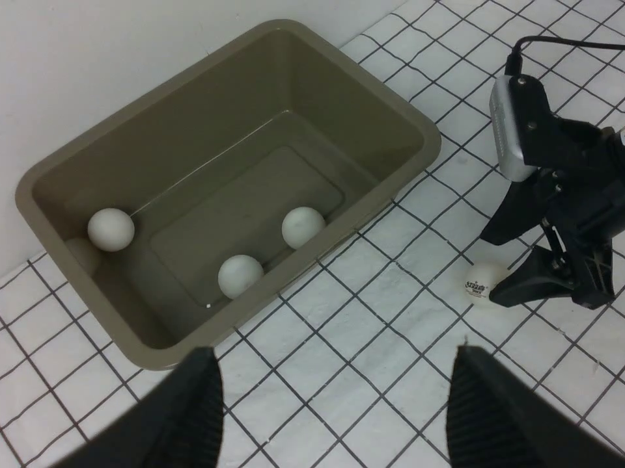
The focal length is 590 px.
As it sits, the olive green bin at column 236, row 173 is 97 mm tall.
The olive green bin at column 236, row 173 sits 597 mm from the camera.
